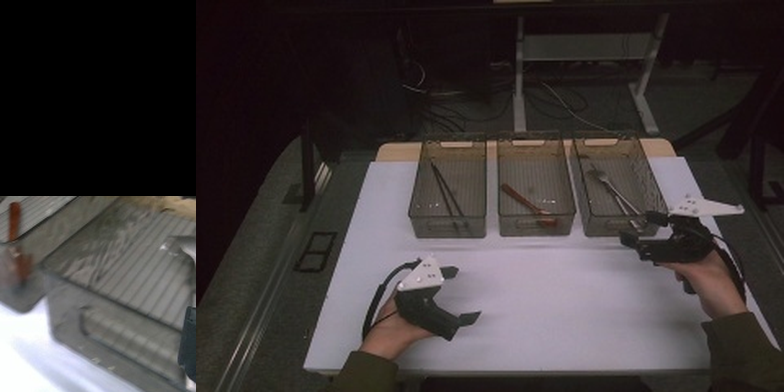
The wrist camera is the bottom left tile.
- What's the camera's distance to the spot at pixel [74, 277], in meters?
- 0.219 m, roughly.
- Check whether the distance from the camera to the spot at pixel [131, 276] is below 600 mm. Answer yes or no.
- Yes
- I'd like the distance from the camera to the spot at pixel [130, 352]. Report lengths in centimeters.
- 17.1 cm or so.
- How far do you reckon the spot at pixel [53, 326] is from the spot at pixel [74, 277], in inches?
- They're about 1.7 in apart.
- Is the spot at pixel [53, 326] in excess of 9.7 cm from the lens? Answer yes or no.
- Yes
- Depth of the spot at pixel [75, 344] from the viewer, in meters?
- That's 0.201 m.
